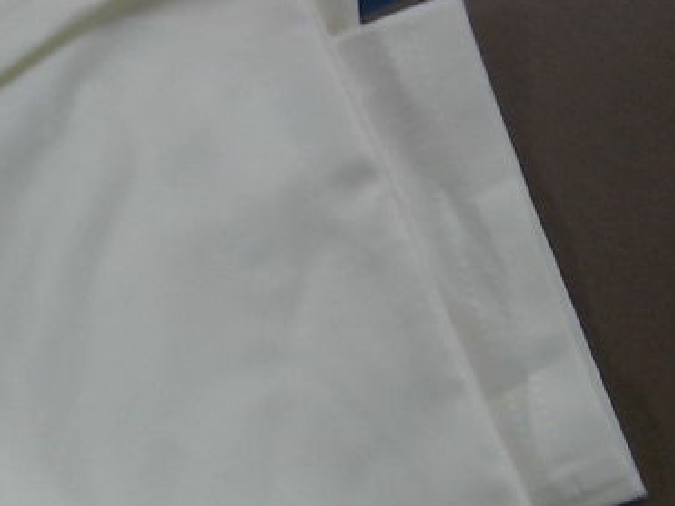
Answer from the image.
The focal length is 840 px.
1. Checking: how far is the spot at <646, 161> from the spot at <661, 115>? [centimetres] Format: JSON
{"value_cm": 1.0}
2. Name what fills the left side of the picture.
White fabric
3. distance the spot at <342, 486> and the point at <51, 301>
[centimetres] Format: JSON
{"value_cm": 8.4}
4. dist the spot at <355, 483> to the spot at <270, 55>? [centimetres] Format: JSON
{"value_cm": 10.0}
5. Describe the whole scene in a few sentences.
A piece of white fabric with soft wrinkles fills most of the view, with a straight seam or fold running diagonally near its right edge. It lies on a dark brown surface that shows along the right side. A small patch of dark blue is visible at the top.
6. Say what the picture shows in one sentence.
The picture shows a close-up of lightly wrinkled white cloth with a hem-like band along its edge, lying against a dark brown surface.
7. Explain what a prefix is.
A prefix is a group of letters added to the start of a word to change its meaning, such as "un" in "unhappy".
